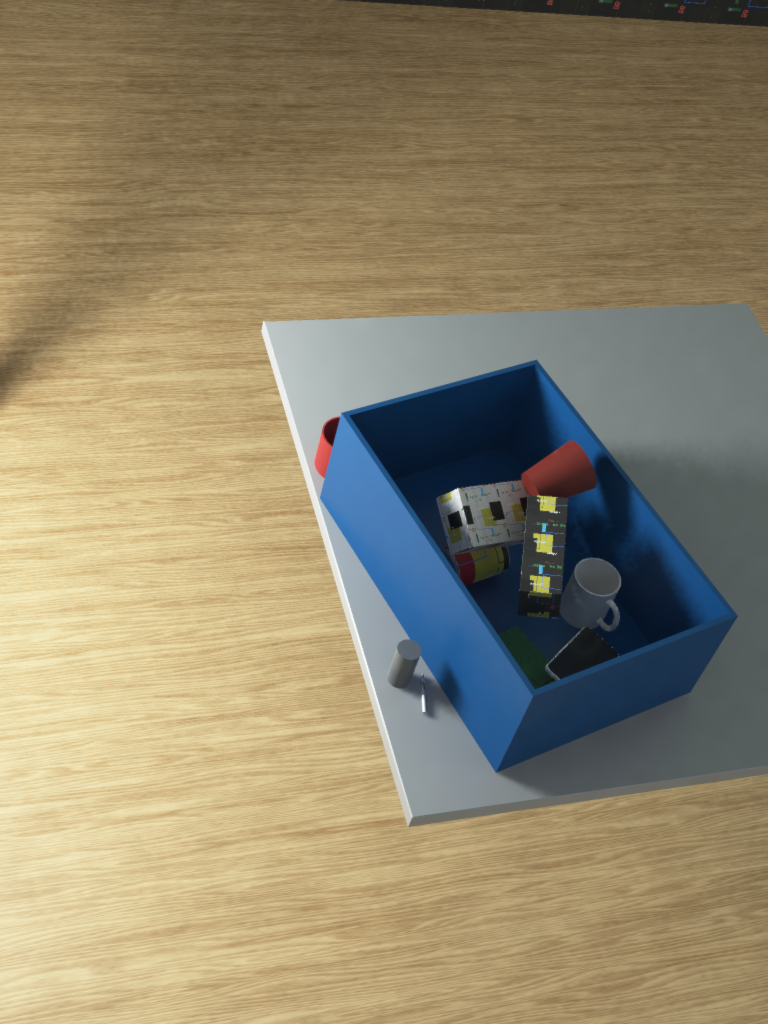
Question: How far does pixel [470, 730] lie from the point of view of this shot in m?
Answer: ~2.46 m

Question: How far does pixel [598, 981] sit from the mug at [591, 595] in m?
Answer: ~0.97 m

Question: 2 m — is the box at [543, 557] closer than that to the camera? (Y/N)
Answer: N

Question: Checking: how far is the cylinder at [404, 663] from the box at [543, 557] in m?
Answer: ~0.28 m

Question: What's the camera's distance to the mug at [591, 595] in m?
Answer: ~2.57 m

